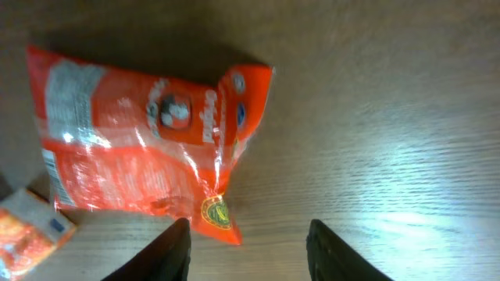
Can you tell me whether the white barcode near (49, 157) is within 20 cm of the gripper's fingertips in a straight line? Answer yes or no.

yes

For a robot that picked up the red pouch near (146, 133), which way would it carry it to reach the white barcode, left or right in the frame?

left

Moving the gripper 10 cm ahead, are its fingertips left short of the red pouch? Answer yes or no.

no

